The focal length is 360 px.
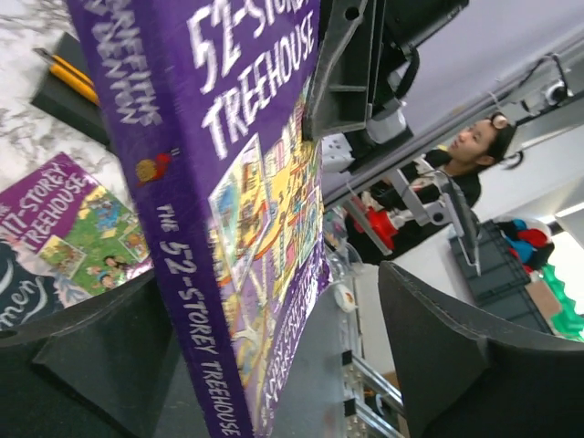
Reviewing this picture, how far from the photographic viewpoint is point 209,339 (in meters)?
0.113

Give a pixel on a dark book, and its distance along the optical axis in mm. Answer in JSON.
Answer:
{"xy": [18, 296], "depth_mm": 303}

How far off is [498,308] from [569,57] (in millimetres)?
1903

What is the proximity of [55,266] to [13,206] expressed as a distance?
7.2 cm

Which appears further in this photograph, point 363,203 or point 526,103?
point 363,203

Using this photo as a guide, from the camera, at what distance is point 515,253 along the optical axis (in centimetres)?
230.9

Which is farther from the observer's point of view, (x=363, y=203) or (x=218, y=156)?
(x=363, y=203)

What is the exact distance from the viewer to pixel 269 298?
0.492 ft

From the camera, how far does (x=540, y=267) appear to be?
2.240m

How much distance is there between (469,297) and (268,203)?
8.543 ft

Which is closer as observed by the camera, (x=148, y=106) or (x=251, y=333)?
(x=148, y=106)

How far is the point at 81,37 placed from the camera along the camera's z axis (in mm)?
70

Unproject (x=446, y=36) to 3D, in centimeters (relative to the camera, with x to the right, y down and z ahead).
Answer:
(28.4, -34.9, 66.2)

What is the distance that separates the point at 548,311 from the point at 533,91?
73.82 inches

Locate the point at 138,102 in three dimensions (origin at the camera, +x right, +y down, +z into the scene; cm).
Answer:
(-3.4, -2.6, 7.6)

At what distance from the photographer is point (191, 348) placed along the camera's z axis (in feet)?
0.382

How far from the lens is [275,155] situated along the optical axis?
0.137m

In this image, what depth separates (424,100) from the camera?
73.6cm
